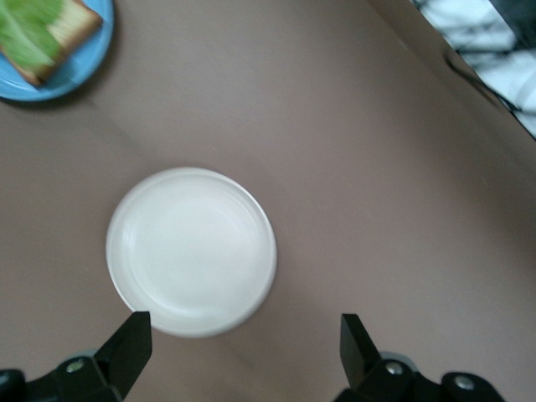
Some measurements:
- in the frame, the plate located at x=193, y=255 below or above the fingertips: above
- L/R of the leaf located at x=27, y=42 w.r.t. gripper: left
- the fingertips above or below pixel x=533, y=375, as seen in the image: above
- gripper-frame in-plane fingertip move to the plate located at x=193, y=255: 8.4 cm left; 3.5 cm down
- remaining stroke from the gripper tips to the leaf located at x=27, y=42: 22.8 cm
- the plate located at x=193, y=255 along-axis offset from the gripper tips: 24.1 cm
